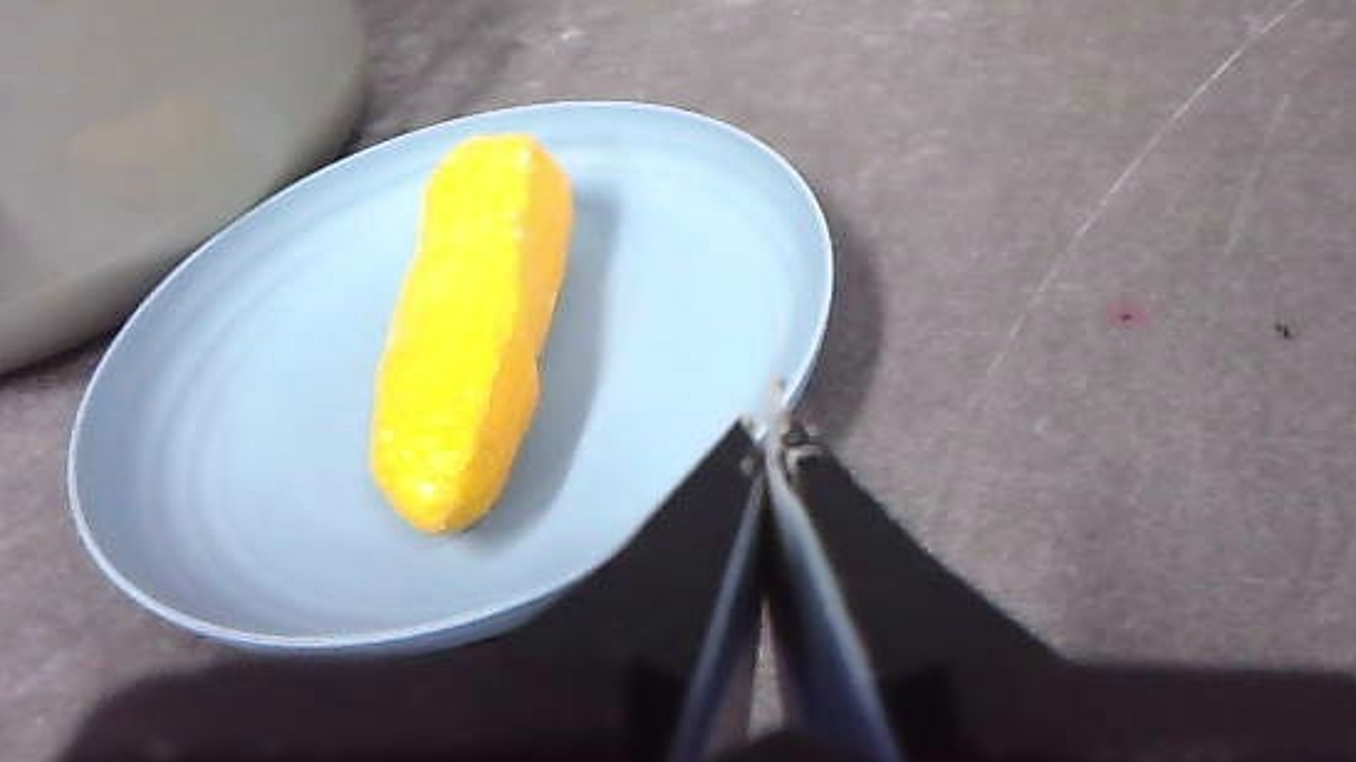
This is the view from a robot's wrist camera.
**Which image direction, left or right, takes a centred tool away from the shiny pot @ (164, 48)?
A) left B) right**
B)

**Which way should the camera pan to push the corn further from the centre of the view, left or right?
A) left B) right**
B)

